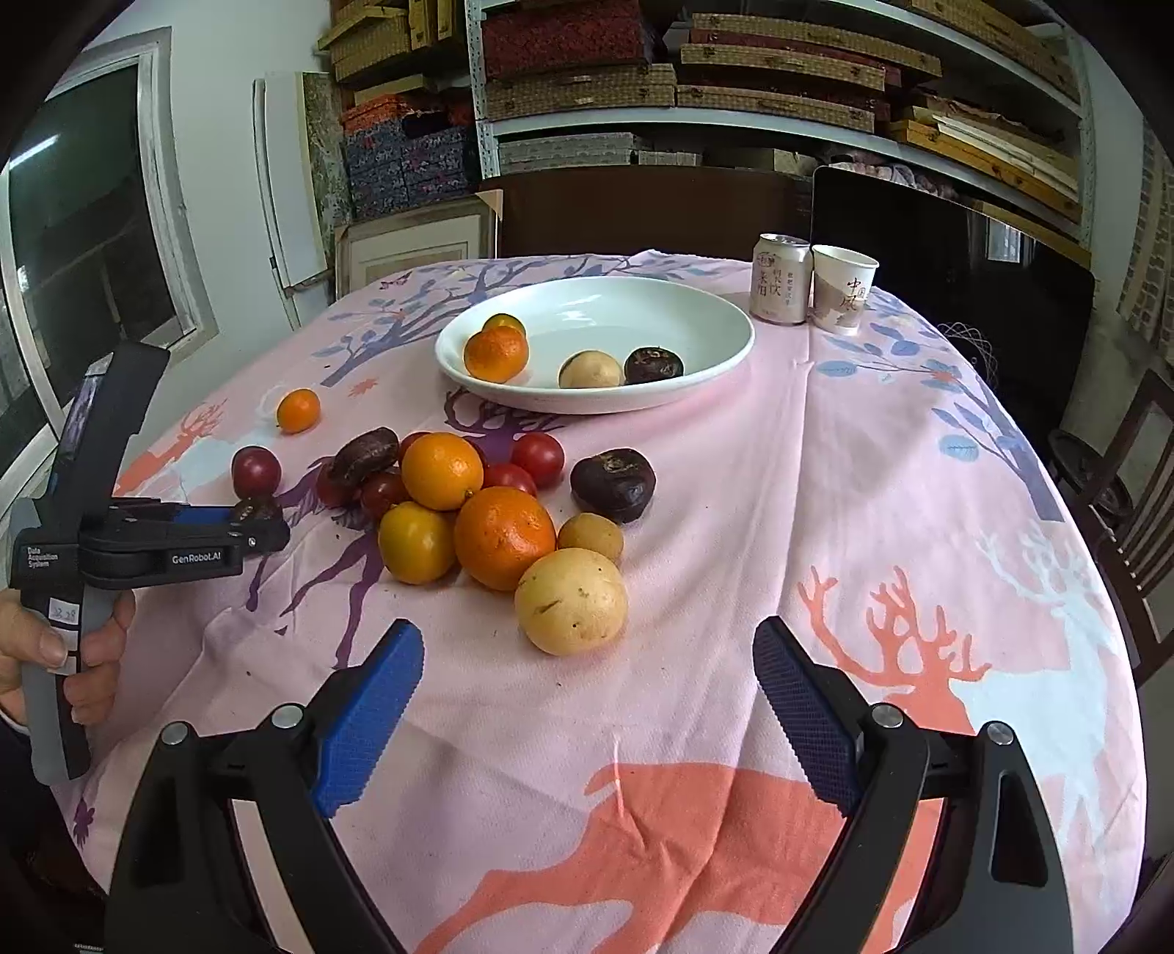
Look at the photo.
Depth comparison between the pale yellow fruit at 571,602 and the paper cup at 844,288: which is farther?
paper cup
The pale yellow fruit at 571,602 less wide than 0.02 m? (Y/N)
N
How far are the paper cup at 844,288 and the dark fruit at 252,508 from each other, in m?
0.527
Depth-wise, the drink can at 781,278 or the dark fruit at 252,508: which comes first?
dark fruit
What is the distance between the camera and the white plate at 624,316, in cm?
41.7
